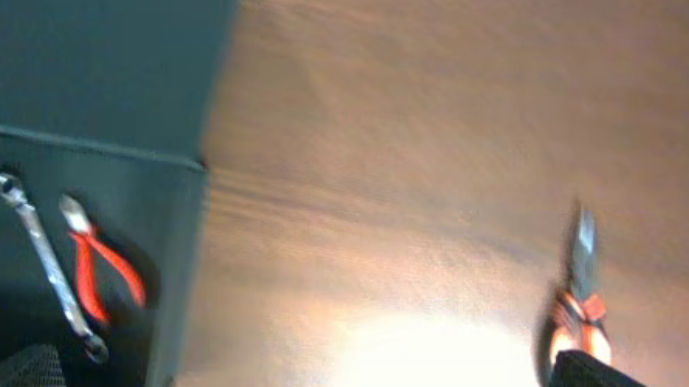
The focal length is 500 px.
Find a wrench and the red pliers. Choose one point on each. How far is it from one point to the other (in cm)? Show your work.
Wrench: at (8, 186), depth ≈ 40.0 cm
Red pliers: at (84, 231), depth ≈ 40.5 cm
Offset across the image ≈ 7.0 cm
Depth offset = 40.5 - 40.0 = 0.5 cm
Total distance = √(offset across the image² + depth offset²) = √(7.0² + 0.5²) = 7.0 cm
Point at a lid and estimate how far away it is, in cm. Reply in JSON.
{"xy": [70, 59], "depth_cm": 35.6}
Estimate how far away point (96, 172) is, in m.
0.410
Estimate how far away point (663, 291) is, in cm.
44.4
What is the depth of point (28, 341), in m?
0.409
